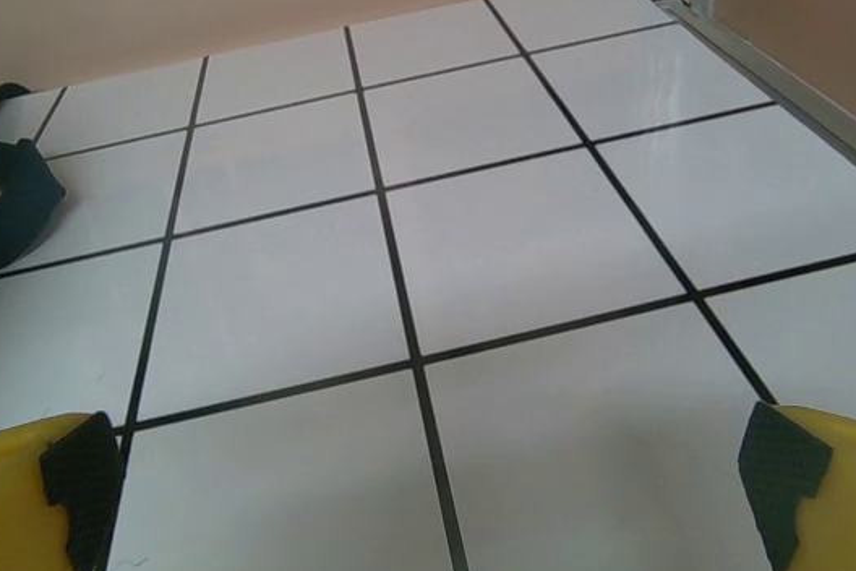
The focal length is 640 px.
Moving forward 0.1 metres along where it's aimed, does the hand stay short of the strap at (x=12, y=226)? Yes
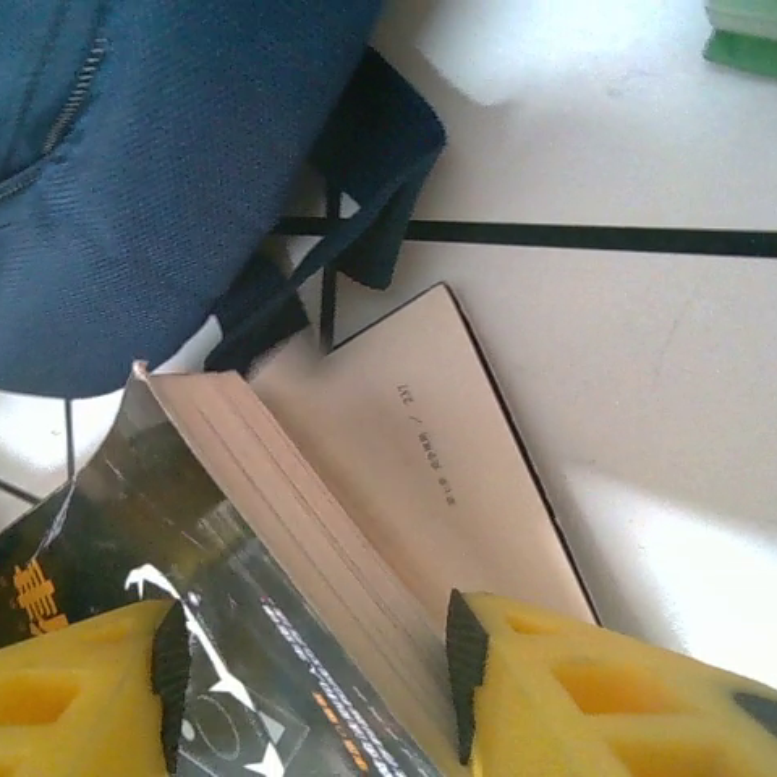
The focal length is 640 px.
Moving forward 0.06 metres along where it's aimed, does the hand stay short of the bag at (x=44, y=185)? No
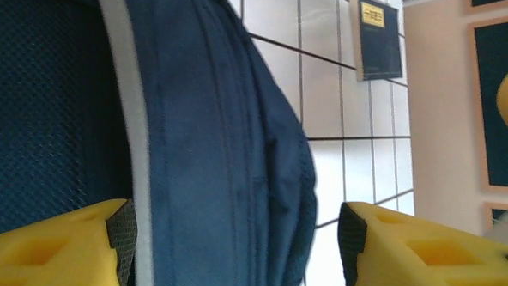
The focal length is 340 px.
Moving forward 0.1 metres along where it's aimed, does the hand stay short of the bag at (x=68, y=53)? No
